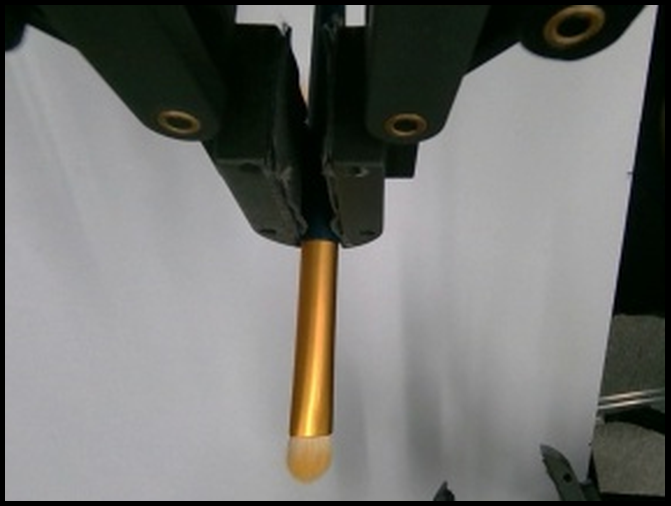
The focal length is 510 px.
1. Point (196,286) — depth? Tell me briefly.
Point (196,286) is at a depth of 26.8 centimeters.
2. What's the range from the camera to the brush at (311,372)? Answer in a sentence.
The photo places the brush at (311,372) at a depth of 9.2 centimeters.
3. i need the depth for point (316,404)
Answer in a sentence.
From the viewpoint of this photo, point (316,404) is 9.1 centimeters away.
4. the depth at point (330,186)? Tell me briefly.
Point (330,186) sits 8.3 centimeters from the camera.
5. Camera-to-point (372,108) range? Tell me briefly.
Looking through the camera, point (372,108) is about 6.6 centimeters away.
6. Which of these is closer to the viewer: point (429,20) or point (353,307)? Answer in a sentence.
Out of point (429,20) and point (353,307), closest to the camera is point (429,20).
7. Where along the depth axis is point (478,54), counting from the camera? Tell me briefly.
Point (478,54) appears at a camera distance of 6.4 centimeters.
